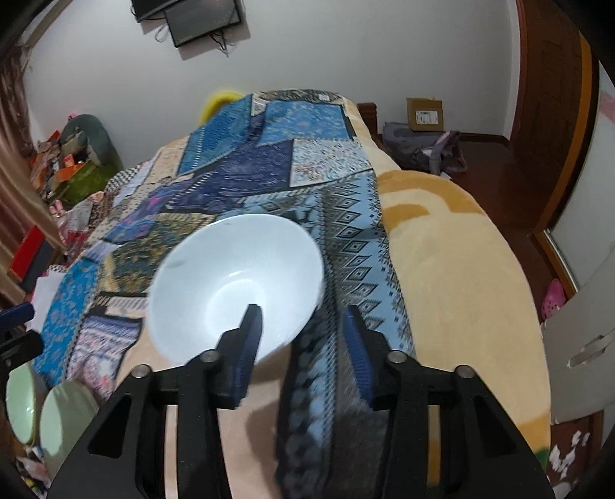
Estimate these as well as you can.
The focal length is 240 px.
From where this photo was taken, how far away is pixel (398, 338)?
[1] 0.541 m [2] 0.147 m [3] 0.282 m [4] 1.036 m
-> 2
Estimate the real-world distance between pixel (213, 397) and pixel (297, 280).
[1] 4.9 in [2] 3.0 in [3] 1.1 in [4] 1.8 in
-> 1
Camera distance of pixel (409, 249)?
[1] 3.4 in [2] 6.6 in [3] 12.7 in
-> 2
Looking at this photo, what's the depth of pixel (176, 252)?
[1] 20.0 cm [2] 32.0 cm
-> 1
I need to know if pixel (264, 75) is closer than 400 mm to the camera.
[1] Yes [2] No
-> 2
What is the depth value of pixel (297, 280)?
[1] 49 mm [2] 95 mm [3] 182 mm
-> 3
